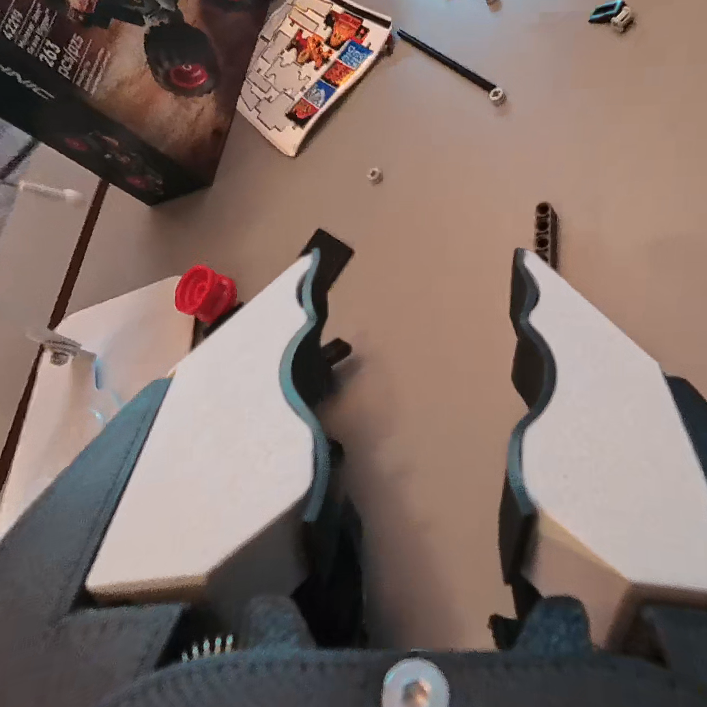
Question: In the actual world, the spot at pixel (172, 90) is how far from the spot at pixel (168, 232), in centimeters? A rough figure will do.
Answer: 10

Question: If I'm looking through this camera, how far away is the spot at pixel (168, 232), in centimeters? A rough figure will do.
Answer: 41

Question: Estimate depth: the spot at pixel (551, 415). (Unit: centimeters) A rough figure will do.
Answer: 8

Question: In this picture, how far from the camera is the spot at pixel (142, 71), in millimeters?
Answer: 353

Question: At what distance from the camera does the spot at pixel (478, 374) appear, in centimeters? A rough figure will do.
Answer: 23

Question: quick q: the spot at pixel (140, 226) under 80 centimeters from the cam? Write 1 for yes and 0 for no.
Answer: 1

